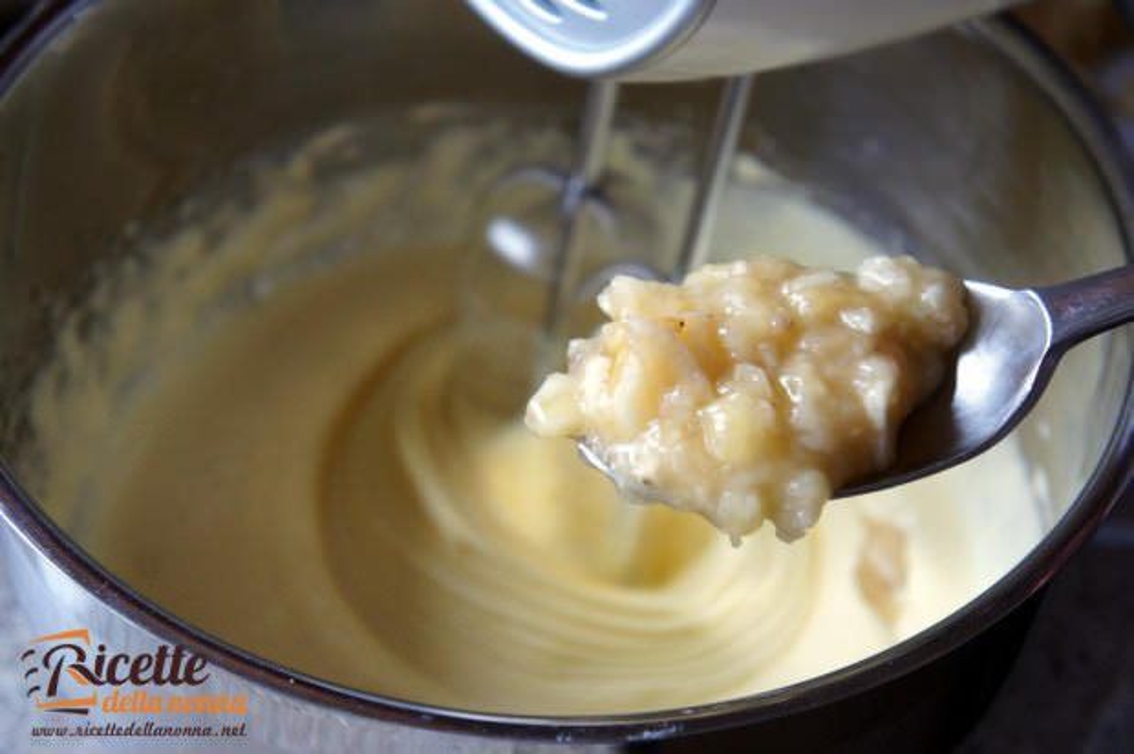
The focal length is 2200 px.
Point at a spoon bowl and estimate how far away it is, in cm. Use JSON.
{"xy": [979, 376], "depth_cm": 28.9}
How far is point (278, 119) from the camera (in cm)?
39.2
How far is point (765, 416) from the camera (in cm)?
27.4
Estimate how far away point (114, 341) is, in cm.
37.9
